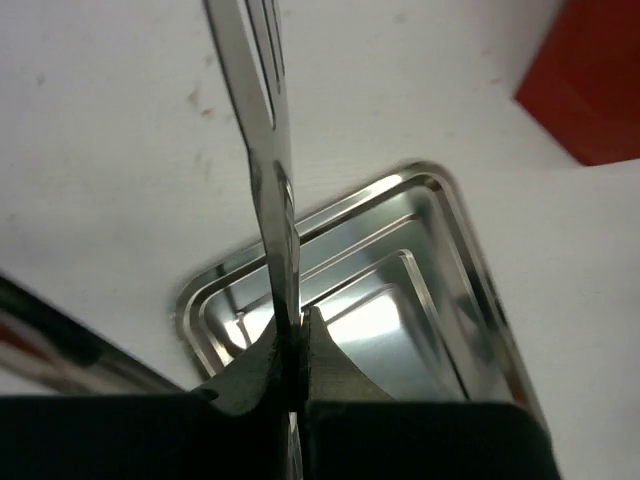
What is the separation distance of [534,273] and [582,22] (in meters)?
0.226

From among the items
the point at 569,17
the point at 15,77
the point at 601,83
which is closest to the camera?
the point at 15,77

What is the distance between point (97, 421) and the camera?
32 mm

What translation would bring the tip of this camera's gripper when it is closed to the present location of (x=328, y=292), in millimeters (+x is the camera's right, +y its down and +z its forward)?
(10, 16, 173)

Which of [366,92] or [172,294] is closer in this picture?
[172,294]

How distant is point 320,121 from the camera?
0.313 m

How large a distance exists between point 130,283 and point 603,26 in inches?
15.41

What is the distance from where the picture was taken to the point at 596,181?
0.420 metres

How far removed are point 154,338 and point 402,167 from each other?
23.8 centimetres

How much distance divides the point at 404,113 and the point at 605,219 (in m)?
0.273

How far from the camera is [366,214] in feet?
1.077

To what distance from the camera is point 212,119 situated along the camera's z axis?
0.937ft

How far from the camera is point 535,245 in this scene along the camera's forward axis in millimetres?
396

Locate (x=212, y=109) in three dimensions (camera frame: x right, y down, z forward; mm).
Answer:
(-84, -98, 285)

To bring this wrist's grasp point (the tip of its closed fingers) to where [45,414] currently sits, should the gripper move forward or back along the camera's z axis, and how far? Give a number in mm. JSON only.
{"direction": "back", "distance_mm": 116}

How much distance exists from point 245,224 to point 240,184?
0.030m

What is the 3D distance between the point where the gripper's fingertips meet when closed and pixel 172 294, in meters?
0.169

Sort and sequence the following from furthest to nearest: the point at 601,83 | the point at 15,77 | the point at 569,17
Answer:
the point at 569,17 → the point at 601,83 → the point at 15,77

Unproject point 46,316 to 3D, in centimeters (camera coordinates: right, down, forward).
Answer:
(-18.7, 4.9, 25.7)

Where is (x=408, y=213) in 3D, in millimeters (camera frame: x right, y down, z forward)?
(72, -26, 341)

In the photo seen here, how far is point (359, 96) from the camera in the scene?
32.3 cm

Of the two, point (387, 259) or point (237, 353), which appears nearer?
point (237, 353)

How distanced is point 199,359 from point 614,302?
17.76 inches

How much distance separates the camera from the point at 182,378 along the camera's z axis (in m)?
0.285

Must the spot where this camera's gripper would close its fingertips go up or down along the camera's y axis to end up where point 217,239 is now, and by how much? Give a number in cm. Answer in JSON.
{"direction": "up", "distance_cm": 2.7}

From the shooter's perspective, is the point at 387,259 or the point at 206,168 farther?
the point at 387,259

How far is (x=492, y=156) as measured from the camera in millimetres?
371
